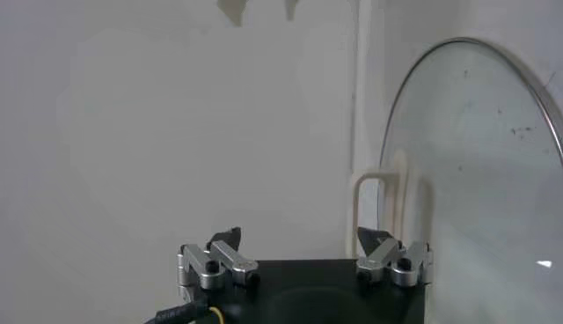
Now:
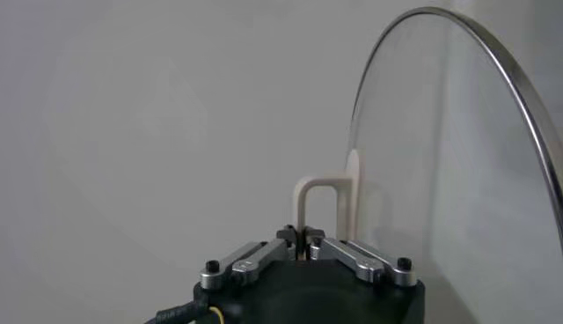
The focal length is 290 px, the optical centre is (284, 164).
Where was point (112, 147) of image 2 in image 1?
[65, 151]
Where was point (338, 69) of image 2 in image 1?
[269, 88]
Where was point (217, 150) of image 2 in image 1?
[164, 156]
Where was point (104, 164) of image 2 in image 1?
[57, 167]
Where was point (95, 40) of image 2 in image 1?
[52, 54]
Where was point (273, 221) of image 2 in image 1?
[213, 221]
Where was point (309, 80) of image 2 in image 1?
[244, 97]
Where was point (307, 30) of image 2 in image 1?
[243, 54]
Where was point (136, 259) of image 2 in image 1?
[86, 257]
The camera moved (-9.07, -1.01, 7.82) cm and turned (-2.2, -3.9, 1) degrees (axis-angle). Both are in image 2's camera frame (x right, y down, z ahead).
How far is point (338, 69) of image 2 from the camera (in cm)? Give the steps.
In image 1: (269, 88)
Lens distortion: small
Corrected for the turn = (269, 88) rotated by (2.2, 3.9, -1) degrees = (287, 76)
Parallax in x = 287 - 338 = -51 px
Pixels from centre = 287 - 284 = 3 px
Depth = (focal length * move right - pixels from centre * move ahead) / parallax = (290 * (-9.07) - 3 * 7.82) / (-51) = (-2630.3 - 23.46) / (-51) = -2653.76 / (-51) = 52.0 cm
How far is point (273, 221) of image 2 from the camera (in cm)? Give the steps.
In image 1: (213, 221)
Lens distortion: small
Corrected for the turn = (213, 221) rotated by (2.2, 3.9, -1) degrees = (235, 210)
Parallax in x = 235 - 273 = -38 px
Pixels from centre = 235 - 284 = -49 px
Depth = (focal length * move right - pixels from centre * move ahead) / parallax = (290 * (-9.07) - (-49) * 7.82) / (-38) = (-2630.3 - (-383.18)) / (-38) = -2247.12 / (-38) = 59.1 cm
